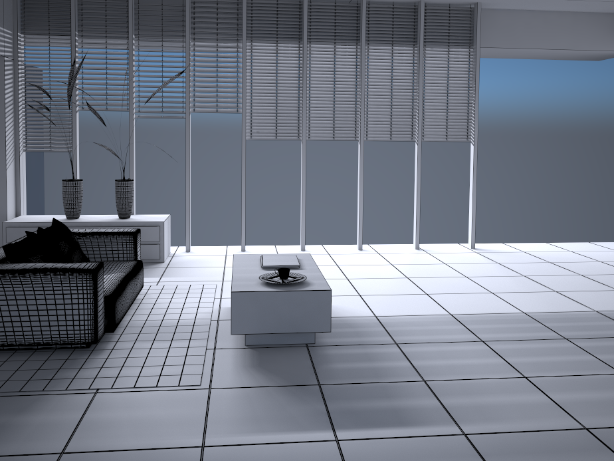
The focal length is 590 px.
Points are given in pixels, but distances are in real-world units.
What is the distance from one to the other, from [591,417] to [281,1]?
5.54 metres

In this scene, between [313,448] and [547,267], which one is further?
[547,267]

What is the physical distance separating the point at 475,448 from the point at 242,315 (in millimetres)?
1658

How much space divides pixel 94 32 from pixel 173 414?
5157 mm

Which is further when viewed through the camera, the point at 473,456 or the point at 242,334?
the point at 242,334

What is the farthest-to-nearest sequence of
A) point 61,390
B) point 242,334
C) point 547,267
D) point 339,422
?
point 547,267, point 242,334, point 61,390, point 339,422

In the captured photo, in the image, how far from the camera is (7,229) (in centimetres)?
618

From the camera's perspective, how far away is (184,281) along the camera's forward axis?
5.65 metres

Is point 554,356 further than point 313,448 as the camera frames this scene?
Yes

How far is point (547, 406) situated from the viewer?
3.15 m

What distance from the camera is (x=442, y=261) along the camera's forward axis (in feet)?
21.8

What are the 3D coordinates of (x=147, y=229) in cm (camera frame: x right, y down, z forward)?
(-173, -2, 635)

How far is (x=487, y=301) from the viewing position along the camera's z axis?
5072 millimetres

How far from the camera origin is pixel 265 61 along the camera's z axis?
22.7ft

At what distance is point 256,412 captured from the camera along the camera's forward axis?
304cm

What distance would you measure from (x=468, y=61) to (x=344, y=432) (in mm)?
5592

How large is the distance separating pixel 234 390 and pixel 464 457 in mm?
1250

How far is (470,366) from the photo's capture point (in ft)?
12.0

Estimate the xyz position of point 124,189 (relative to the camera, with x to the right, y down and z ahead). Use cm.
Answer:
(-202, -46, 645)

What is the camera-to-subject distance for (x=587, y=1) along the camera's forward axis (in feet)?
22.6

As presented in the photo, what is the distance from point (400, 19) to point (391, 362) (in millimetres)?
4763

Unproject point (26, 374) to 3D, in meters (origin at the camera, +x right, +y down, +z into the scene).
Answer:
(-1.61, 0.82, 3.45)

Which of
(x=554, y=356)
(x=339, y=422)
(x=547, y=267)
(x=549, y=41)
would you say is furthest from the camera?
(x=549, y=41)
